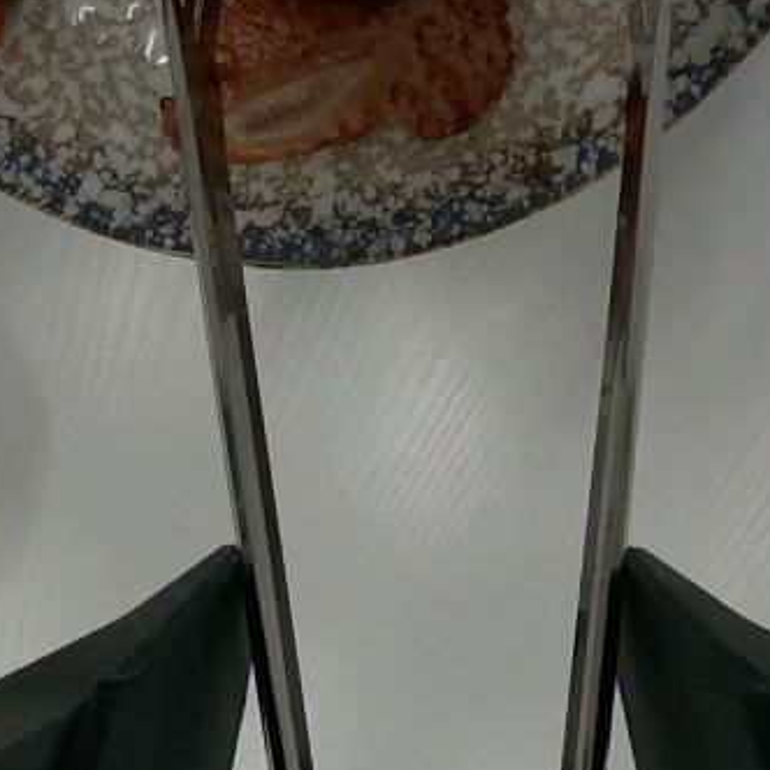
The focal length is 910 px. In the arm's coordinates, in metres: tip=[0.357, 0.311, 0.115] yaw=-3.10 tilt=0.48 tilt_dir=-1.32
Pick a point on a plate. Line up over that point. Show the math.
Plate: at (455, 202)
Spot straight below the gripper: (474, 366)
Gap right in the image ≈ -0.004 m
Gap up in the image ≈ 0.045 m
Image right, in the arm's axes = (cos(yaw), sin(yaw)) = (cos(-3.10), sin(-3.10)) = (-0.999, -0.042)
Image up, in the arm's axes = (-sin(yaw), cos(yaw)) = (0.042, -0.999)
Move = gap right × image right + gap up × image up = -0.004 × (-0.999, -0.042) + 0.045 × (0.042, -0.999) = (0.006, -0.045) m
Target = tip + move = (0.357, 0.311) + (0.006, -0.045) = (0.363, 0.266) m
Length of the move = √(0.006² + (-0.045)²) = 0.045 m
Lined up before the move (within 0.02 m)? 0.045 ≥ 0.02, so no
